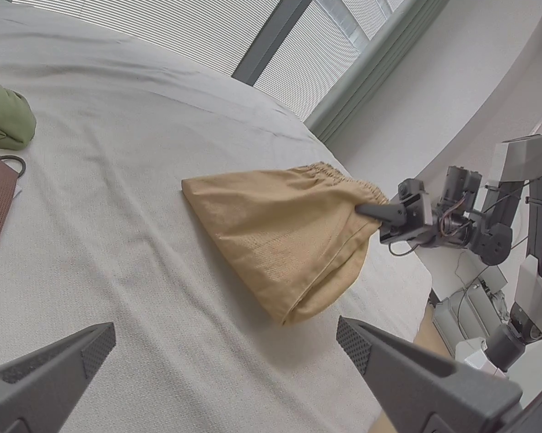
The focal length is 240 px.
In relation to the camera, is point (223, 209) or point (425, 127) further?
point (425, 127)

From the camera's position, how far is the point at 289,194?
32.3cm

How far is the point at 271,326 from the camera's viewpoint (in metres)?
0.289

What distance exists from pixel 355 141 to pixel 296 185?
1.935 meters

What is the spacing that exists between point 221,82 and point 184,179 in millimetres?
869

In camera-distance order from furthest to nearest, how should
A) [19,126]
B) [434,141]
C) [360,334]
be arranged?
[434,141]
[19,126]
[360,334]

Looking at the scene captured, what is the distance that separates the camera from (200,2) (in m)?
0.921

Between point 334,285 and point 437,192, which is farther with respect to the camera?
point 437,192

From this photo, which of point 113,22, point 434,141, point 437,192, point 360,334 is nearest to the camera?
point 360,334

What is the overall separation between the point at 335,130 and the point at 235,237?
78.69 inches

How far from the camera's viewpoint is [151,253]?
0.793 feet

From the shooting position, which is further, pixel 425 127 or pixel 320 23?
pixel 425 127

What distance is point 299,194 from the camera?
314 millimetres

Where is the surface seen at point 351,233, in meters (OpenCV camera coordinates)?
(0.105, 0.022, 0.307)

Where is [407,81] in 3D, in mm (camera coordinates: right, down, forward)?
(1207, -1117, 1757)

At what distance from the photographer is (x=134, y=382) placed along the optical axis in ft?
0.488

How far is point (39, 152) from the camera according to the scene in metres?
0.200

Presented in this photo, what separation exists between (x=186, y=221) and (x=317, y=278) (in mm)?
183

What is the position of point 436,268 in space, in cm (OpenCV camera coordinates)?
(175.7, 54.3, 229.4)

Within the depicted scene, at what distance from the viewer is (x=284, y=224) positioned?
0.304 m

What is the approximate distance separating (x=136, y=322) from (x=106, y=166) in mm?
212

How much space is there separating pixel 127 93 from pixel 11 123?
0.289 meters

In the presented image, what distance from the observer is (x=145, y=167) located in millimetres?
315
